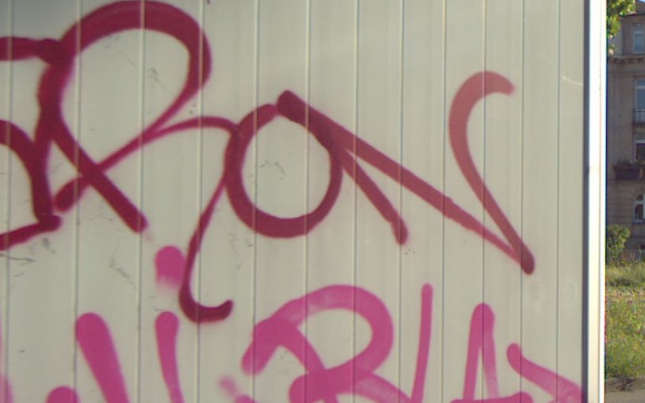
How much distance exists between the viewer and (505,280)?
5.55 ft

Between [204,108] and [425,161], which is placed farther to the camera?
[425,161]

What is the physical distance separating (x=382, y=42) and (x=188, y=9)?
0.36 metres

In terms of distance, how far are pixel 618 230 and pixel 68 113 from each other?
2008 inches

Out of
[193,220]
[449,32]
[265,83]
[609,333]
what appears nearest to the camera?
[193,220]

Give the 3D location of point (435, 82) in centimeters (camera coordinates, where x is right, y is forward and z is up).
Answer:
(22, 160, 23)

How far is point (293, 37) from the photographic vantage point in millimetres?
1393

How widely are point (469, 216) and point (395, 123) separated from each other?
24cm

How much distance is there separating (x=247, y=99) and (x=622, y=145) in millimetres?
55999

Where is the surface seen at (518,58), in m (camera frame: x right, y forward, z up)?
(0.43, 1.74, 0.30)

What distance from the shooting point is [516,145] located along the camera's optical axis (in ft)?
5.73

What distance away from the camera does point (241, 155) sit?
53.8 inches

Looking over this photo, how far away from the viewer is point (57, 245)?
1379 millimetres

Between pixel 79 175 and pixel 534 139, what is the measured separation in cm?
95

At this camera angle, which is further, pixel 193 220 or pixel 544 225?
pixel 544 225

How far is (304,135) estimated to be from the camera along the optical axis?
1.58 m

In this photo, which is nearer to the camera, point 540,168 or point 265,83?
point 265,83

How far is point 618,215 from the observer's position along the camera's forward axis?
5287 centimetres

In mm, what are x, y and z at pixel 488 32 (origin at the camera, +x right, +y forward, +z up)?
(350, 1701, 340)

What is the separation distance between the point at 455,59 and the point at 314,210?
463 millimetres

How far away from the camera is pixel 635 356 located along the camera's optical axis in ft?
27.1

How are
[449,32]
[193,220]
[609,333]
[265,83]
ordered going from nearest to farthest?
[193,220] → [265,83] → [449,32] → [609,333]

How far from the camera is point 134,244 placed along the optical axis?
1459mm
